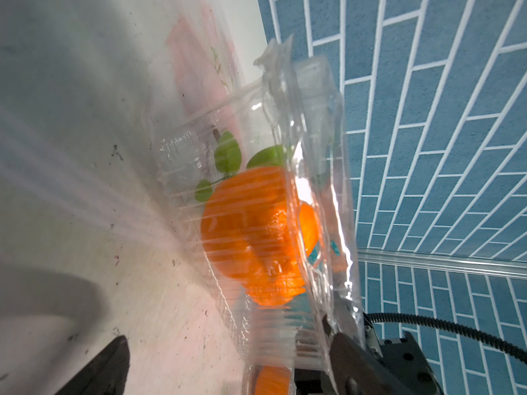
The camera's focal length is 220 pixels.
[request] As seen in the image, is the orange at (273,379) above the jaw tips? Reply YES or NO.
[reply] NO.
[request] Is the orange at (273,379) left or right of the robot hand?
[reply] right
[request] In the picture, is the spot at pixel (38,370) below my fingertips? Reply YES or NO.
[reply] YES.
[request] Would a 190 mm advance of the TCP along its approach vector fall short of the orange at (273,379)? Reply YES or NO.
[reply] NO.
